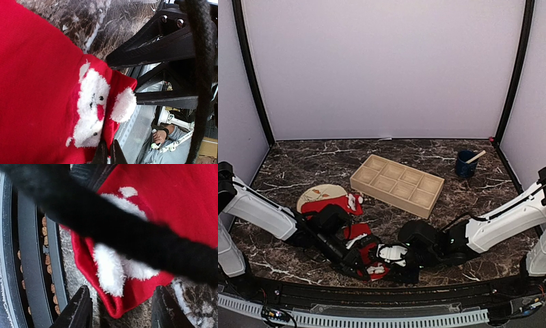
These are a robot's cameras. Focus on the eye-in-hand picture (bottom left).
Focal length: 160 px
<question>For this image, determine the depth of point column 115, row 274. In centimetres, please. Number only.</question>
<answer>7.0</answer>
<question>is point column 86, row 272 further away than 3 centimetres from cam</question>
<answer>Yes.</answer>
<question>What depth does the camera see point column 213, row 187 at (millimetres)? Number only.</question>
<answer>88</answer>
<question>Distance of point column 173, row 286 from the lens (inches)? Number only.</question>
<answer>3.9</answer>
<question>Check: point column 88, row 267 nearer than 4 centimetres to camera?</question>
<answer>No.</answer>
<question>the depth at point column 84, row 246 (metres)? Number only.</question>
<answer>0.083</answer>
